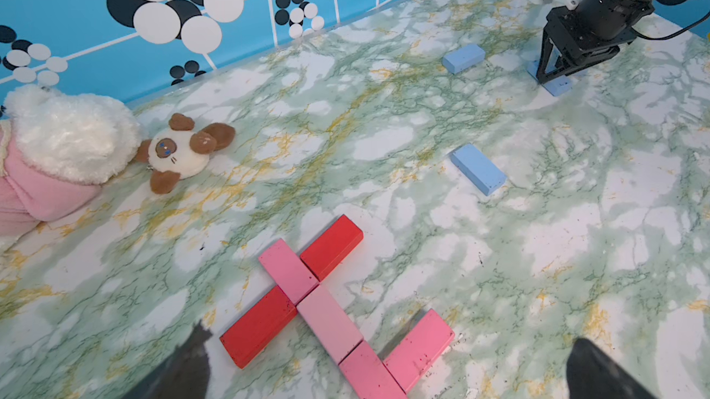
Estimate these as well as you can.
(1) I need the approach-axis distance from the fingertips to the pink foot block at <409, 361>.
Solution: ~0.135 m
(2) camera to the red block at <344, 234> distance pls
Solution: ~0.377 m
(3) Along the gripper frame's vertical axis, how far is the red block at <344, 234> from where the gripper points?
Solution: Down 0.154 m
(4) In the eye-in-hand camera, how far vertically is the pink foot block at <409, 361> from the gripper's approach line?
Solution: Down 0.197 m
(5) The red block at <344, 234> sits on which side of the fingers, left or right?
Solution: Left
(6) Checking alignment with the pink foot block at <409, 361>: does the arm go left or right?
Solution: Right
